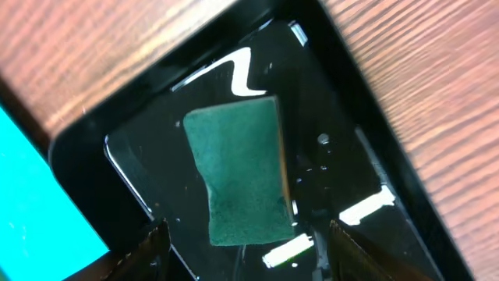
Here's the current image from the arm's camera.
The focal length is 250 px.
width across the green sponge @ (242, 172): 4.9 centimetres
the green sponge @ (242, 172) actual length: 9.0 centimetres
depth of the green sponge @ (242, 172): 15.4 centimetres
